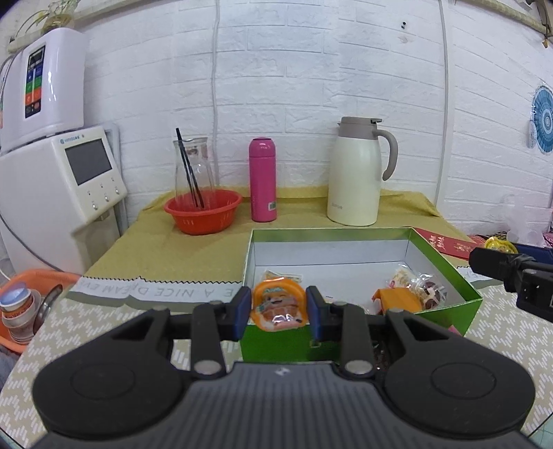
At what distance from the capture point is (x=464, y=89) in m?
0.58

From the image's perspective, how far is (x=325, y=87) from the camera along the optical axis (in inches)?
23.21

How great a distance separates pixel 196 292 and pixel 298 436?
13.99 inches

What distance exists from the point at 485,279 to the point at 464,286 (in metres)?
0.18

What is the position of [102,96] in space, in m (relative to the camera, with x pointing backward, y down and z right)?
(-0.532, -0.385, -0.532)

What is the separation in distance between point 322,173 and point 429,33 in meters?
0.58

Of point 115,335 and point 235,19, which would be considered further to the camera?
point 235,19

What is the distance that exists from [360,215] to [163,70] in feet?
2.10

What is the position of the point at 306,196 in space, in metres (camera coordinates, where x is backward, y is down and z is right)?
(-0.692, -0.089, 0.055)

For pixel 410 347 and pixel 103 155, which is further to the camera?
pixel 103 155

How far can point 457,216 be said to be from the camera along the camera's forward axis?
761 mm

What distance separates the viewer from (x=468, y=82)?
1.878 feet

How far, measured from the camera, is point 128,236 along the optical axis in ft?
1.76

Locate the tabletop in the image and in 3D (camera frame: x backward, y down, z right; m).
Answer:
[86, 332], at (-0.255, 0.141, -0.273)

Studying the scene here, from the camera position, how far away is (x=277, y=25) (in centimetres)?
51.2

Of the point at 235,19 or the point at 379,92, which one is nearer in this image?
the point at 235,19

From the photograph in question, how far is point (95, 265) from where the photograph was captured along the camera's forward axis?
0.41 meters

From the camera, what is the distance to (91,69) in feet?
1.60
